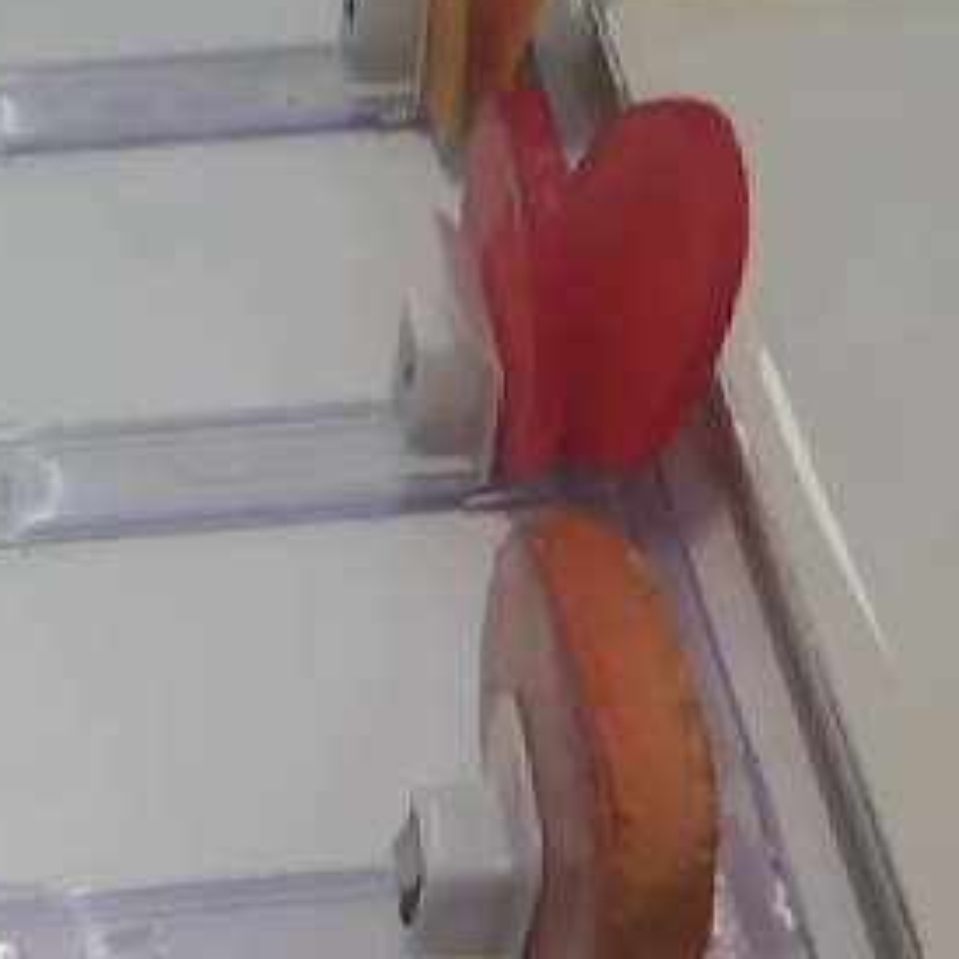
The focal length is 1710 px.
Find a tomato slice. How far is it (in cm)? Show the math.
Location: (663, 194)
Endpoints: (617, 466), (680, 100)
Size in pixels = sqrt((680 - 617)^2 + (466 - 100)^2) = 371 px
True size: about 7.8 cm
Depth = focal length * true size / size in pixels = 1710 * 7.8 / 371 = 36.0 cm
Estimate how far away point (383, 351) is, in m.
0.434
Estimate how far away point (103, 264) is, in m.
0.452
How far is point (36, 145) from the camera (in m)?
0.478
